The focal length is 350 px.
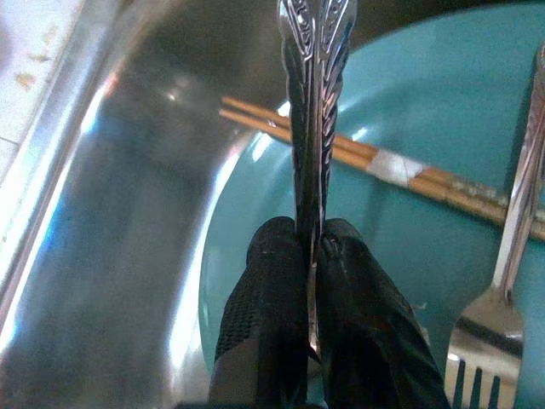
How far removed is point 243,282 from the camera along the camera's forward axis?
0.072 metres

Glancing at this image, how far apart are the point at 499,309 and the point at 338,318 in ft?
0.268

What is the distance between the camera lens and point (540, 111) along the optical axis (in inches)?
4.81

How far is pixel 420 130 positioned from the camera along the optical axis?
0.165m

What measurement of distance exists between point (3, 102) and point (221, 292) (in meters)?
0.292

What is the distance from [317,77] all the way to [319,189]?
0.096 ft

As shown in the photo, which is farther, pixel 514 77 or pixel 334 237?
pixel 514 77

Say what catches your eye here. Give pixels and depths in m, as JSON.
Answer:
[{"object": "steel fork", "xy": [501, 280], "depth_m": 0.116}]

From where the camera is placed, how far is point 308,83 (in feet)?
0.289

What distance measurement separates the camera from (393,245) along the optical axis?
0.159m

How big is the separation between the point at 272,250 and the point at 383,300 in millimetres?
27

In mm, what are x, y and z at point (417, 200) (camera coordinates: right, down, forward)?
(65, -3, 155)

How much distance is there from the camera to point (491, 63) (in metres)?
0.141

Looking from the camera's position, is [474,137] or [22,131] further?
[22,131]

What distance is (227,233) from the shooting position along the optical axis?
0.671ft

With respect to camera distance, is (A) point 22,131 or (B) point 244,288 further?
(A) point 22,131

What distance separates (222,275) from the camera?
0.195 meters

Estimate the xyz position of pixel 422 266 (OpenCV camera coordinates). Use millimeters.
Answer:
(64, 25, 147)
